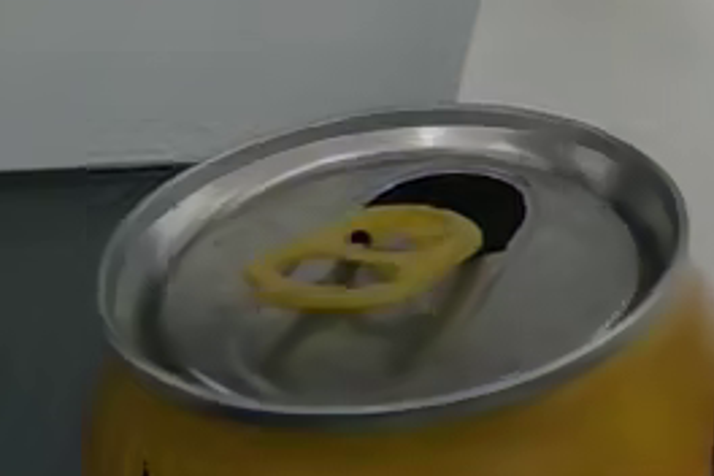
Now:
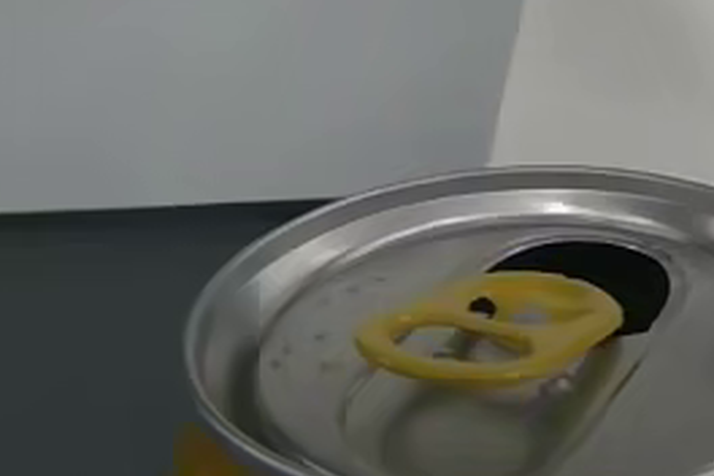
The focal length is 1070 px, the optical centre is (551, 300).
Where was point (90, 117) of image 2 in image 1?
[68, 74]
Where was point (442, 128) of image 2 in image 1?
[420, 86]
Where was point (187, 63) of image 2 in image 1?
[165, 20]
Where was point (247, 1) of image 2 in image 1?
out of view
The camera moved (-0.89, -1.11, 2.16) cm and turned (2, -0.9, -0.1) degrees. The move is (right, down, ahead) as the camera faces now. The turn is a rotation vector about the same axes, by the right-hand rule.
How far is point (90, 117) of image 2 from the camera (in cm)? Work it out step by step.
Match in image 1: (68, 74)
Lens distortion: small
Corrected for the turn = (68, 74) rotated by (-2, 0.9, 0.1) degrees = (92, 113)
Parallax in y = 113 − 117 = -4 px, too small to triangulate
Depth by eye ≈ 191.5 cm
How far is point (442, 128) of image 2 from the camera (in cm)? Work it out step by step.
Match in image 1: (420, 86)
Lens distortion: small
Corrected for the turn = (420, 86) rotated by (-2, 0.9, 0.1) degrees = (438, 125)
Parallax in x = 438 − 442 = -4 px, too small to triangulate
Depth by eye ≈ 192.4 cm
